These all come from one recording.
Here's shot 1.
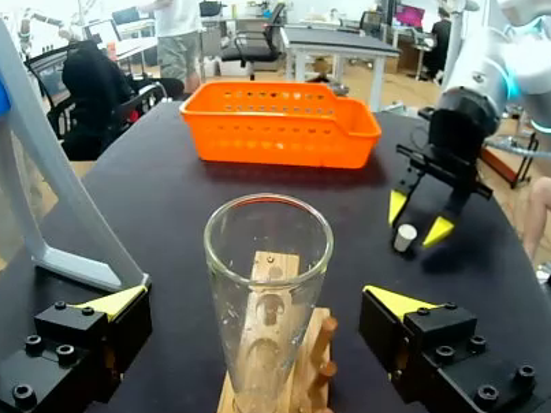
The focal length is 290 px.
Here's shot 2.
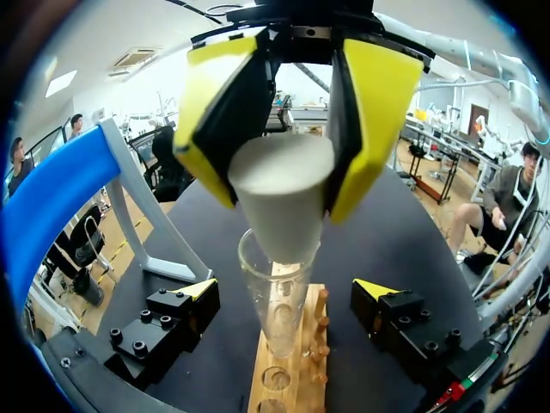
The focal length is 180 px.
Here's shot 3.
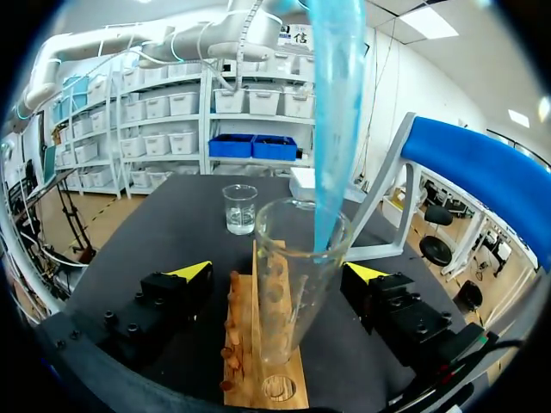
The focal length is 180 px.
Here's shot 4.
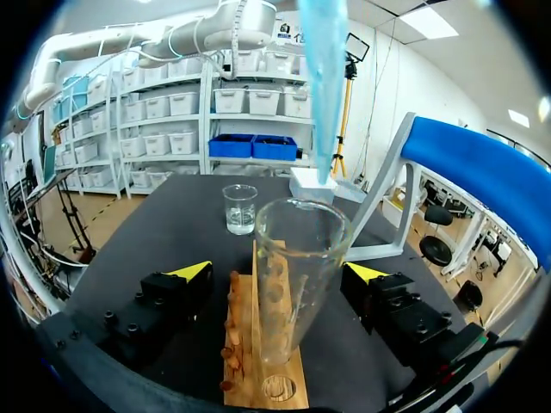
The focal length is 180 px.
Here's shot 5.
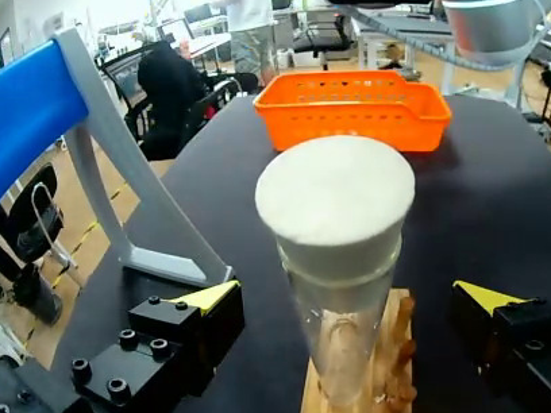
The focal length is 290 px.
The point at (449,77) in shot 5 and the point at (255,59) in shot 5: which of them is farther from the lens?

point at (255,59) in shot 5

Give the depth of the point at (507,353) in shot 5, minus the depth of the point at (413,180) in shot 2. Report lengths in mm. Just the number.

-1850

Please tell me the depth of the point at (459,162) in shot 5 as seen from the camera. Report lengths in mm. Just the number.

359

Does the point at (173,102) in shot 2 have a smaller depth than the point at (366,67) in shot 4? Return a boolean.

False

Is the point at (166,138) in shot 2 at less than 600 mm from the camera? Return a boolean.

False

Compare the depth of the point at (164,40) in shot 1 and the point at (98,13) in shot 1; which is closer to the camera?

point at (164,40) in shot 1

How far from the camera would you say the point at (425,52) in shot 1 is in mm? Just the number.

3640

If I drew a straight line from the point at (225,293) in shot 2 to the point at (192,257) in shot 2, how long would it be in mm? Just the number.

75

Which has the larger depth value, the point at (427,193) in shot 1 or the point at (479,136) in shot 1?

point at (427,193) in shot 1

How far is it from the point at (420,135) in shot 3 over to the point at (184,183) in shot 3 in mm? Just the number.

619

